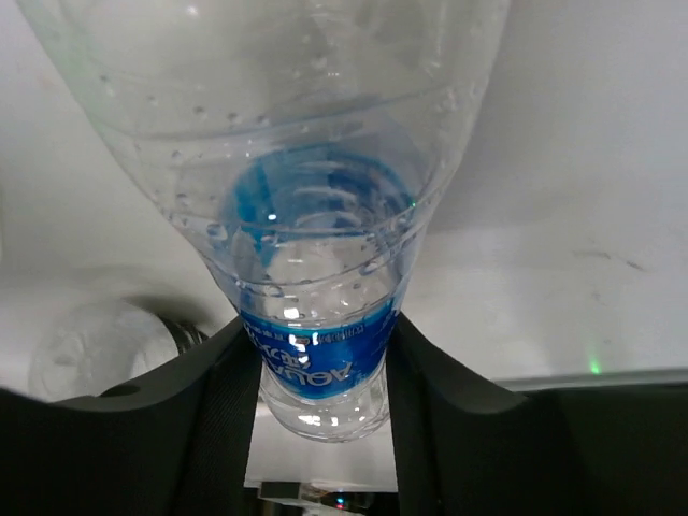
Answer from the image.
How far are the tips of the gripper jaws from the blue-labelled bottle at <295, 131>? Roughly 6.2 centimetres.
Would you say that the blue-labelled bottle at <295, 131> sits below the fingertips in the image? No.
